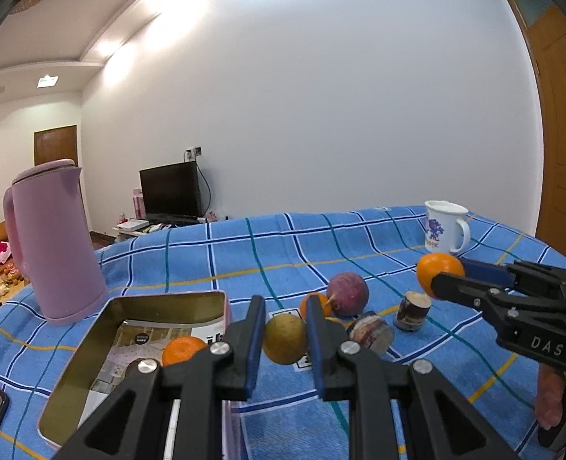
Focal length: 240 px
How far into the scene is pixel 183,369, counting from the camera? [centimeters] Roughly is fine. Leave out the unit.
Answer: 7
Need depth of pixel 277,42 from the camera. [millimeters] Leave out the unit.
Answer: 1285
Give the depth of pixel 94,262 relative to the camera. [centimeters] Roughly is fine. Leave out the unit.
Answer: 29
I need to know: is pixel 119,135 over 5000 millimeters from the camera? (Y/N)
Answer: N
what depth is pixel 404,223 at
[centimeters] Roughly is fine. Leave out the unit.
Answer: 49
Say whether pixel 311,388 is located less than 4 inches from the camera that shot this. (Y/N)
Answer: N
